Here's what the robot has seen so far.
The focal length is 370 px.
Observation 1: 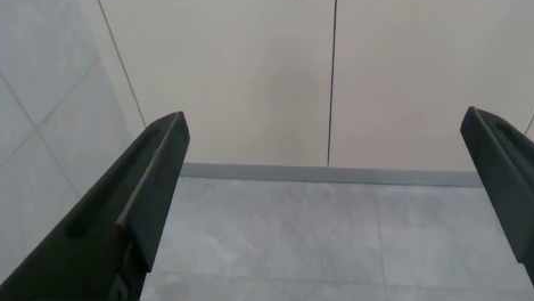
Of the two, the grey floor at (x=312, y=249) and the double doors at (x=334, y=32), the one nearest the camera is the double doors.
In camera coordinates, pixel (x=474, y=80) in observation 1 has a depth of 677mm.
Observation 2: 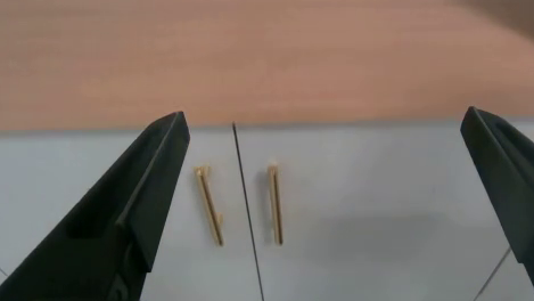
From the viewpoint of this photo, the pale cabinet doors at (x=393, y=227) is 518mm away.
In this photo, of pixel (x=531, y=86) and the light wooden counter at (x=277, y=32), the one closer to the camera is pixel (x=531, y=86).
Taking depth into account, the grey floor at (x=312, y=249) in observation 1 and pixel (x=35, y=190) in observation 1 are 569mm apart.
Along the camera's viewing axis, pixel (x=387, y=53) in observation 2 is 428mm out.
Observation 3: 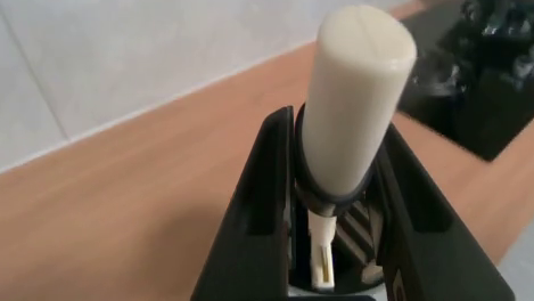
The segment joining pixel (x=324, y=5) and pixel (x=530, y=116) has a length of 529mm.
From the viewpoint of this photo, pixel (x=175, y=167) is 605mm away.
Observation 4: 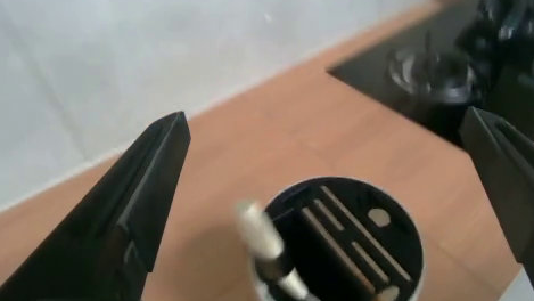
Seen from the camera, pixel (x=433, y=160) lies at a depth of 638mm.
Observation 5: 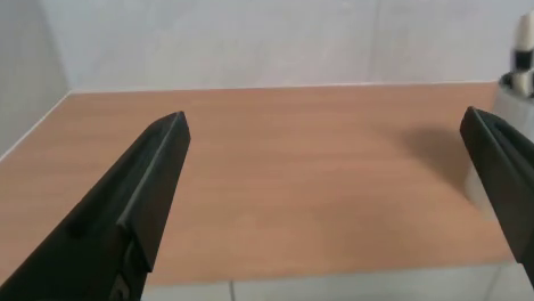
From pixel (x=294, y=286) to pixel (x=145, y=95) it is 636mm.
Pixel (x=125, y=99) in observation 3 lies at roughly 702mm from the camera.
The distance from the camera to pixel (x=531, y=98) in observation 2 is 349mm.
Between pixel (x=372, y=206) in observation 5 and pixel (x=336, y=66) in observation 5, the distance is 507mm.
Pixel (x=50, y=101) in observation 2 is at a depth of 390mm.
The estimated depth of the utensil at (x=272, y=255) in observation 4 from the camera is 262mm.
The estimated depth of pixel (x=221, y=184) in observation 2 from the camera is 446mm.
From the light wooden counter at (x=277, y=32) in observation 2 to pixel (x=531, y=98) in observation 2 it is 304mm.
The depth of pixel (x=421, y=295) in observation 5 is 545mm.
